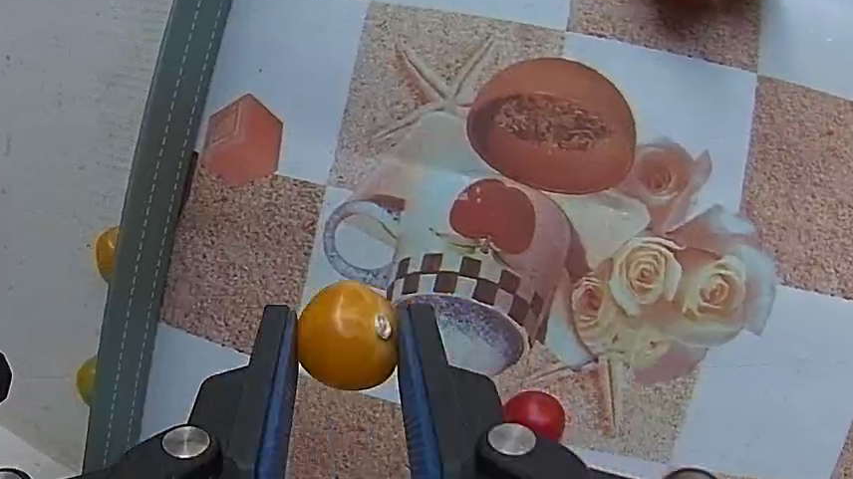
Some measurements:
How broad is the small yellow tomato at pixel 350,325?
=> 0.019 m
